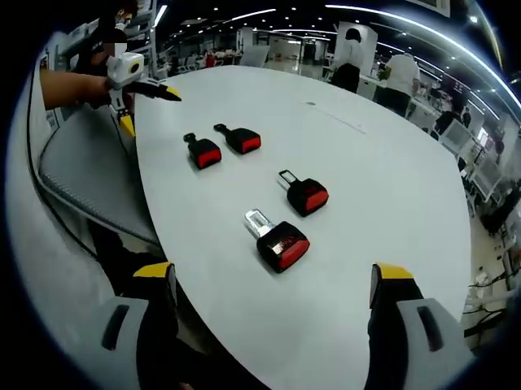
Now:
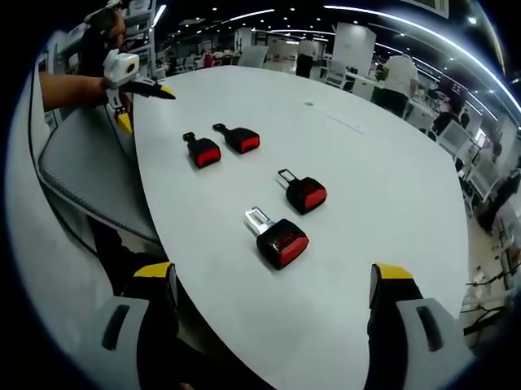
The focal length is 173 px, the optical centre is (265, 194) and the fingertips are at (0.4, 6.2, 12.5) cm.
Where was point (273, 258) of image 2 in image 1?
[273, 261]
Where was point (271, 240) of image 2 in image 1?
[271, 242]
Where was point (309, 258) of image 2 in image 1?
[311, 260]
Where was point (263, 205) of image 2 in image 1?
[263, 206]
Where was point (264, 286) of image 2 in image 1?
[264, 290]
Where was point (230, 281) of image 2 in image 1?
[229, 285]
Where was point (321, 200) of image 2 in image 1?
[322, 202]
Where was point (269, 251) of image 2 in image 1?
[270, 254]
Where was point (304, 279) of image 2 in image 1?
[306, 281]
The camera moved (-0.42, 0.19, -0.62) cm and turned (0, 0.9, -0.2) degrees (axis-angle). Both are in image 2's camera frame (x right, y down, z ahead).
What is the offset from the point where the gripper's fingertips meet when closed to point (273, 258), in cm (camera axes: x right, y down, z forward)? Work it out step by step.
Same point in image 1: (273, 261)
Lens distortion: small
With the camera's turn undone = (273, 261) rotated by (0, -0.9, 0.2) degrees = (270, 261)
Shift in x = 270 - 273 = -3 px, too small to triangulate
Depth ≈ 19.8 cm
Right of the camera ≈ 0.9 cm
Down from the camera ≈ 7.7 cm
Offset = (right, down, depth) - fingertips = (0.9, 7.7, 19.8) - (0.4, 6.2, 12.5) = (0.5, 1.5, 7.3) cm
Between the fingers? no
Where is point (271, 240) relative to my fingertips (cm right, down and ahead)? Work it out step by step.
Same point in image 1: (271, 242)
Lens distortion: small
With the camera's turn undone = (271, 242) rotated by (0, -0.9, 0.2) degrees = (268, 242)
Shift in x = 268 - 271 = -3 px, too small to triangulate
Depth ≈ 20.5 cm
Right of the camera = (x - centre x) · depth / focal length = (271 - 265) · 20.5 / 173 = 0.7 cm
Down from the camera = (y - centre y) · depth / focal length = (240 - 194) · 20.5 / 173 = 5.5 cm
Offset = (right, down, depth) - fingertips = (0.7, 5.5, 20.5) - (0.4, 6.2, 12.5) = (0.3, -0.7, 8.0) cm
Between the fingers? no
